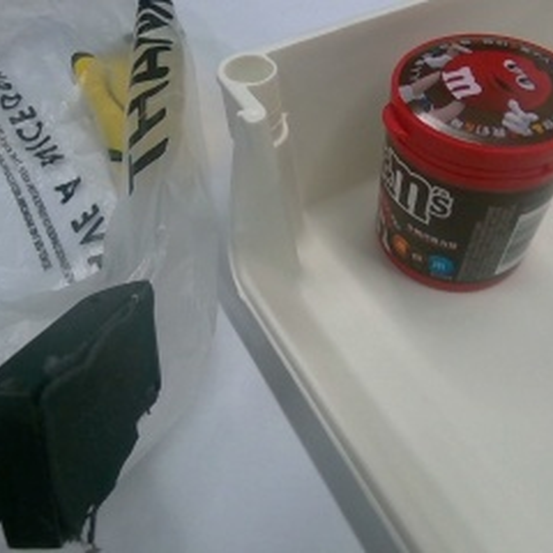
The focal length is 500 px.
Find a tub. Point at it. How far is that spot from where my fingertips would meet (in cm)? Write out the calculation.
Where the fingertips would meet: at (365, 305), depth ≈ 11.2 cm
Tub: at (482, 162), depth ≈ 14.8 cm
Ahead = object depth - fingertip depth = 14.8 - 11.2 = 3.6 cm
Right of the fingertips ≈ 3.8 cm
Down from the fingertips ≈ -4.0 cm
Straight-line distance = √(ahead² + right² + down²) = √(3.6² + 3.8² + (-4.0)²) = 6.6 cm
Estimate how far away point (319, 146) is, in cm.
20.3
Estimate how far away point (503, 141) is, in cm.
14.6
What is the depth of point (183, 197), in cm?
16.3
